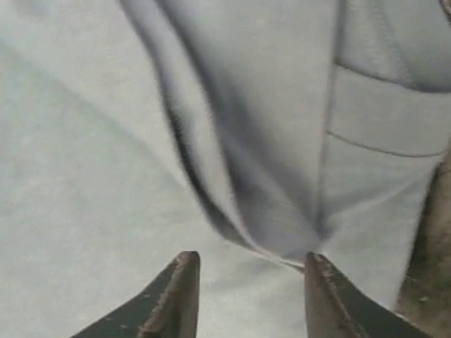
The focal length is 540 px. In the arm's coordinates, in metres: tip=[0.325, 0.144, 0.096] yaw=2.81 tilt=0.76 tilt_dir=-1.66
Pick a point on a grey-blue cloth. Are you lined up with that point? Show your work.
Grey-blue cloth: at (80, 73)
Spot straight below the gripper: (296, 216)
Offset right in the image: about -0.095 m
Offset up in the image: about 0.061 m
Image right, in the arm's axes = (cos(yaw), sin(yaw)) = (cos(2.81), sin(2.81)) = (-0.946, 0.326)
Image up, in the arm's axes = (-sin(yaw), cos(yaw)) = (-0.326, -0.946)
Move = offset right * image right + offset up * image up = -0.095 * (-0.946, 0.326) + 0.061 * (-0.326, -0.946) = (0.070, -0.089) m
Goal = tip + move = (0.325, 0.144) + (0.070, -0.089) = (0.395, 0.055) m
Length of the move = sqrt(0.070^2 + (-0.089)^2) = 0.113 m
Lined up (within 0.02 m)? 0.113 >= 0.02, so no
